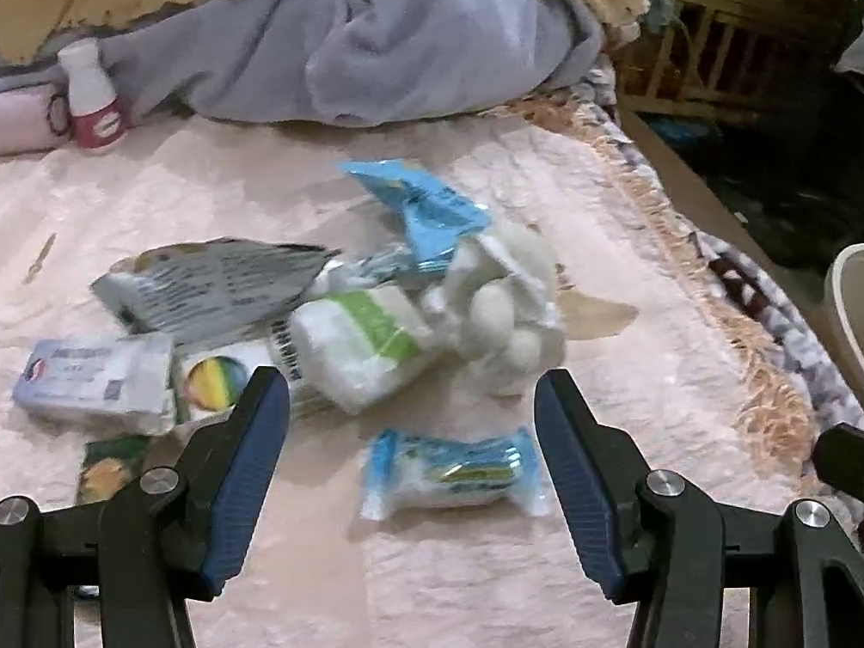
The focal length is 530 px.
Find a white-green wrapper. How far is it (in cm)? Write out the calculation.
Position in the image: (363, 341)
Edges: (335, 293), (392, 393)
Span in pixels = √((392 - 335)² + (393 - 293)²) = 115 px
True span ≈ 5.8 cm
Distance = focal length × true span / span in pixels = 530 × 5.8 / 115 = 26.7 cm
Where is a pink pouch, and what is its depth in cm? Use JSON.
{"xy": [2, 126], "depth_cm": 41.0}
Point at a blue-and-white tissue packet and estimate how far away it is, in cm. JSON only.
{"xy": [450, 470], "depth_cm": 21.5}
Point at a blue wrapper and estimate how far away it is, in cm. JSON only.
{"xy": [427, 204], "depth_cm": 33.7}
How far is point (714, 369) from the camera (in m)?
0.271
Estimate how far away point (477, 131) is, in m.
0.451
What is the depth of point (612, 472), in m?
0.081
